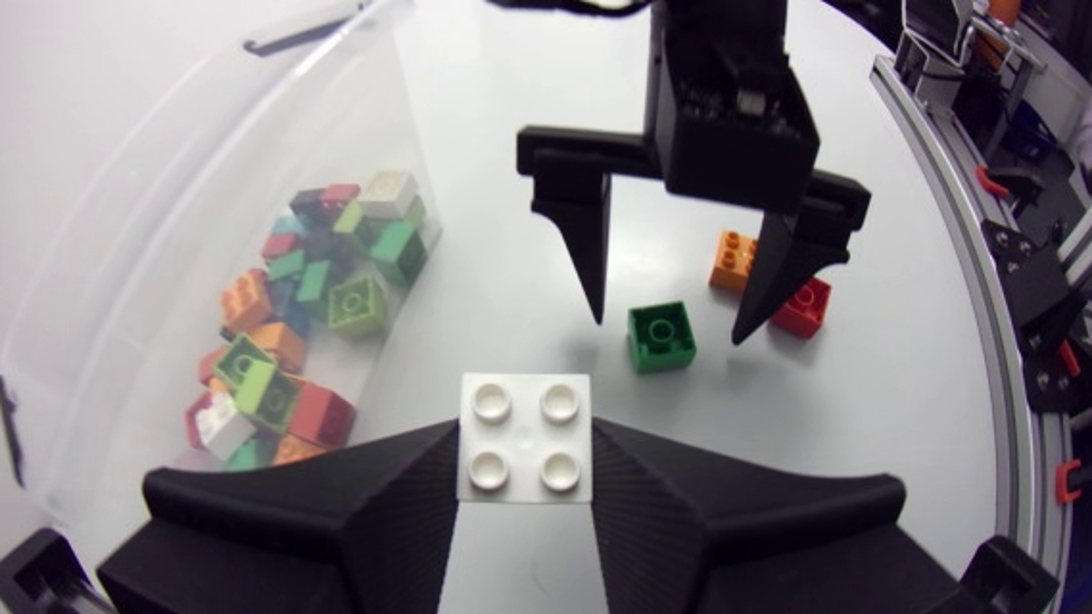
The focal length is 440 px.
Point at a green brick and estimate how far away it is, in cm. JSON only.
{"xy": [659, 325], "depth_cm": 22.7}
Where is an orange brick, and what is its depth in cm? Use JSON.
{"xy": [735, 248], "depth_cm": 24.3}
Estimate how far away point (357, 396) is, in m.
0.251
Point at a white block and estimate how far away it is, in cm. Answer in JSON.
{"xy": [526, 411], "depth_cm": 10.4}
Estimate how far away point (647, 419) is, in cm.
22.2
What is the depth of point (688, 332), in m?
0.220
